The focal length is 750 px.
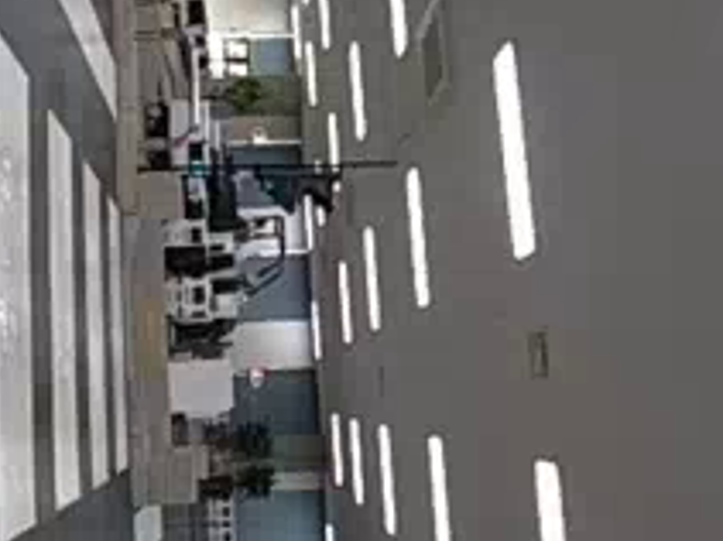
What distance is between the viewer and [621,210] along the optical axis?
3.414 metres

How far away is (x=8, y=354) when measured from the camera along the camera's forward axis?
303.7 cm

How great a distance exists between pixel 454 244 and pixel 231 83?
24.784 ft

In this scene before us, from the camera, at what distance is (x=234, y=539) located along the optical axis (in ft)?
43.016

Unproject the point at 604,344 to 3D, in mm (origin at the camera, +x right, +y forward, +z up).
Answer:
(1103, 3610, -344)

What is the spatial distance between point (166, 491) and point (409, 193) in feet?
11.355

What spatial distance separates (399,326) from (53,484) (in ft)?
15.232

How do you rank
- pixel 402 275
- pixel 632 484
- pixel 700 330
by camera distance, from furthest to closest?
1. pixel 402 275
2. pixel 632 484
3. pixel 700 330

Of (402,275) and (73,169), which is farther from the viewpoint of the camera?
(402,275)

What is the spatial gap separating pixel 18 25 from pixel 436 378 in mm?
4341

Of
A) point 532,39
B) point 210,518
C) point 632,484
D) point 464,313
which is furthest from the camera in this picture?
point 210,518

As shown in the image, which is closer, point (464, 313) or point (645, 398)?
point (645, 398)

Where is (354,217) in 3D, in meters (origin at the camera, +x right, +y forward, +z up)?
(-0.123, 9.781, 0.684)

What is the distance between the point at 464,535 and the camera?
5.828 meters

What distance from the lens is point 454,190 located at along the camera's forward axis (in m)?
5.787

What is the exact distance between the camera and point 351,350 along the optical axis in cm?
1053.0

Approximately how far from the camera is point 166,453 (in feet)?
23.230

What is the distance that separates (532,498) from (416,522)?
10.062ft

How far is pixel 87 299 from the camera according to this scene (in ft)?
15.529

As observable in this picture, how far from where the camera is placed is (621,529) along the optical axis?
349.0 centimetres

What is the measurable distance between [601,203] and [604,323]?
21.68 inches

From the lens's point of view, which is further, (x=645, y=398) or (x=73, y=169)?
(x=73, y=169)

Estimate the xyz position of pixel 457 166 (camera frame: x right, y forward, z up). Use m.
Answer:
(0.684, 5.700, 0.770)
